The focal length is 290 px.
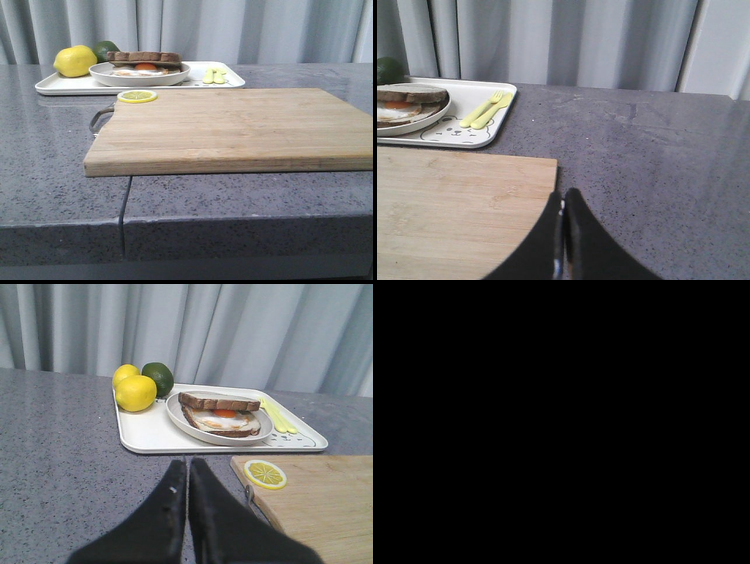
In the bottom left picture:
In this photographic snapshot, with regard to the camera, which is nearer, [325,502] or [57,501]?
[57,501]

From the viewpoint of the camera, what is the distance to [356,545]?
1.011 ft

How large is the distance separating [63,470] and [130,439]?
111mm

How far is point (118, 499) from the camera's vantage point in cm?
32.2

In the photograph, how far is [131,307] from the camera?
2.100 feet

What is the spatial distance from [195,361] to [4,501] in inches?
20.45

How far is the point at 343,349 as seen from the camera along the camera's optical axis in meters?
0.837

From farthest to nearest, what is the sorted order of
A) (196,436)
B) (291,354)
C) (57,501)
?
(291,354) → (196,436) → (57,501)

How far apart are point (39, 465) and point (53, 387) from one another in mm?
252

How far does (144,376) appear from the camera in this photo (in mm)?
526

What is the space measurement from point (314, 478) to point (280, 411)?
0.258 metres

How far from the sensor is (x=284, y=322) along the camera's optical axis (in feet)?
2.442

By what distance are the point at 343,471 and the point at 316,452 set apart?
7.8 cm

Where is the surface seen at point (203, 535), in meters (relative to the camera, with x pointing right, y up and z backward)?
(0.004, -0.034, -0.078)

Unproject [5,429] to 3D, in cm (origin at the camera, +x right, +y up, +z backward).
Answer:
(-25.7, -2.6, -41.0)

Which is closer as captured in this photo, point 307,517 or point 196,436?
point 307,517

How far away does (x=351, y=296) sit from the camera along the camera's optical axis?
2.492 ft

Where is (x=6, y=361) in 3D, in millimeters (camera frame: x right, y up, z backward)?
(-377, 104, -603)

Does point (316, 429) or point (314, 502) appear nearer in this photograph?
point (314, 502)

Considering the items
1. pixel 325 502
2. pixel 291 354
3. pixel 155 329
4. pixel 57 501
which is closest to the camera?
pixel 57 501

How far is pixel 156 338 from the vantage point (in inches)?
26.35

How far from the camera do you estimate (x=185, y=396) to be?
53.2cm

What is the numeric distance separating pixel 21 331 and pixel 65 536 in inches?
19.54
